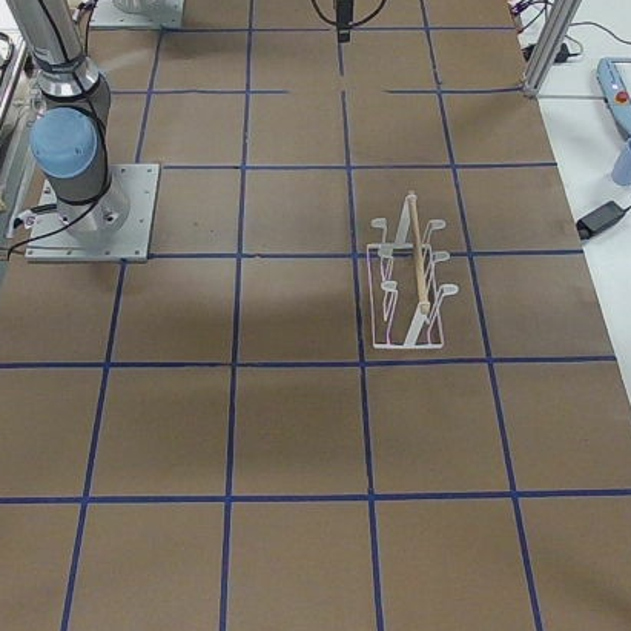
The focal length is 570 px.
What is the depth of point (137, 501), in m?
0.94
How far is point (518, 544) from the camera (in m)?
0.91
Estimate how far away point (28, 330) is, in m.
1.10
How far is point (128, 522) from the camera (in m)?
0.93
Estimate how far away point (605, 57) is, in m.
1.56
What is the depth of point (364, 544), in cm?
90.9
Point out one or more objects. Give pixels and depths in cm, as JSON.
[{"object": "black power adapter", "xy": [588, 226], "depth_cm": 127.6}]
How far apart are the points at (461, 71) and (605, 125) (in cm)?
39.8
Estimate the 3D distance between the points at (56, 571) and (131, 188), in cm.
75.1
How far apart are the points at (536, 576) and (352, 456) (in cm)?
33.3
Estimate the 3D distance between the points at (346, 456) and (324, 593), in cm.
21.2
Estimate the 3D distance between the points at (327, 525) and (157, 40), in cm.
126.8
